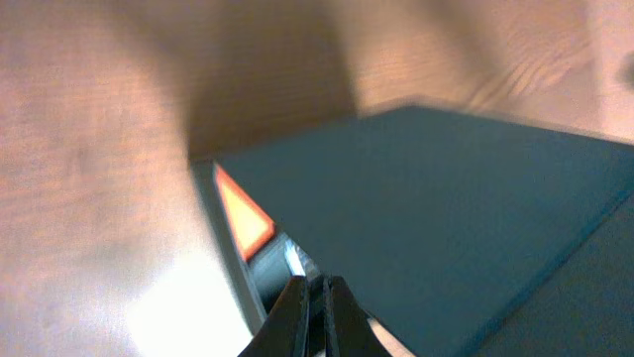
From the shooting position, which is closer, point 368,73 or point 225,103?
point 225,103

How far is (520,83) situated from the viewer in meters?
0.57

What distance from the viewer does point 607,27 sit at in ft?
2.46

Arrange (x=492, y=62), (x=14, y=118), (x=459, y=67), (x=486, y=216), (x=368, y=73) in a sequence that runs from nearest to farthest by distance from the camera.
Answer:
1. (x=486, y=216)
2. (x=14, y=118)
3. (x=368, y=73)
4. (x=459, y=67)
5. (x=492, y=62)

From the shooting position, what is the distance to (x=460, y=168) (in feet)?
0.62

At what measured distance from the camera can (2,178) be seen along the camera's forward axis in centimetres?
22.2

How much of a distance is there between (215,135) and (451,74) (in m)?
0.36

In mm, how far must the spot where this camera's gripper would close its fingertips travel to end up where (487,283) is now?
68

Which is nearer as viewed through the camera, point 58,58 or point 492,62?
point 58,58

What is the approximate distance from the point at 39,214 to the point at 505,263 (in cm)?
29.8

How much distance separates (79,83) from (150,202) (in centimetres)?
10.5

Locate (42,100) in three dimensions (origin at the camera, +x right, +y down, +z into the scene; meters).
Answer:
(-0.202, -0.057, 0.233)

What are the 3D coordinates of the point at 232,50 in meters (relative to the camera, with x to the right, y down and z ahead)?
(-0.082, -0.123, 0.304)

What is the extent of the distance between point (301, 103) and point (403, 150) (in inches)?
6.19

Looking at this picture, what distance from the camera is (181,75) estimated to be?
0.924 feet

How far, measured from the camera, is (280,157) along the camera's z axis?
0.744 feet

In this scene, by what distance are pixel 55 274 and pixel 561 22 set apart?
2.920 feet

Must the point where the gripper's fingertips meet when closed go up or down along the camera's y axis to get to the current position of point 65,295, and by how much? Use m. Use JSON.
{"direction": "down", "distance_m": 0.054}

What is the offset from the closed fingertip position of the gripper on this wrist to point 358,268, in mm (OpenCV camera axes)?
(17, 2, 34)

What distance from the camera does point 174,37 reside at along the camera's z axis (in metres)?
0.28

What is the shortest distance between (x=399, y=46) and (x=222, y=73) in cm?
23.9

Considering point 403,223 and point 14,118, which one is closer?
point 403,223

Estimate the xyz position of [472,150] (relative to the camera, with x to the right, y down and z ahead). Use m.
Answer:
(0.100, -0.019, 0.209)

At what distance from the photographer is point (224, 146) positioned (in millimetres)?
301

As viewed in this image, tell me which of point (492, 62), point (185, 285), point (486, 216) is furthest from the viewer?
point (492, 62)

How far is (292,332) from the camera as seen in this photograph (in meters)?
0.06

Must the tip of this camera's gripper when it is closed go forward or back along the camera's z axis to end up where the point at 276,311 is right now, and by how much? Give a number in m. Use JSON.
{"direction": "back", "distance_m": 0.025}
